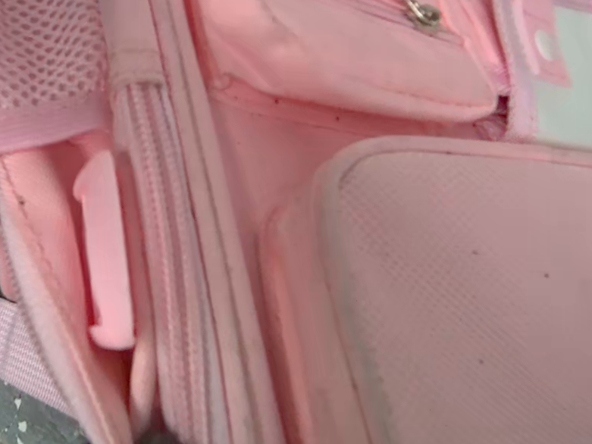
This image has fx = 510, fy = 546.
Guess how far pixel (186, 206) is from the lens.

~3.8 inches

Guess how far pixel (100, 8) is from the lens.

~4.2 inches

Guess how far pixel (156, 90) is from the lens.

~4.0 inches

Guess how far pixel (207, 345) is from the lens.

~3.6 inches

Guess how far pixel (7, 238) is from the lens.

~3.6 inches

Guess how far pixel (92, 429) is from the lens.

~3.2 inches

